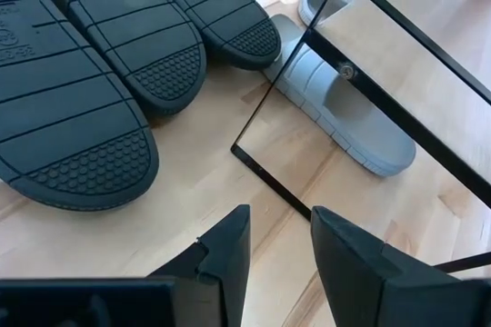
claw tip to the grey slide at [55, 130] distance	167 millimetres
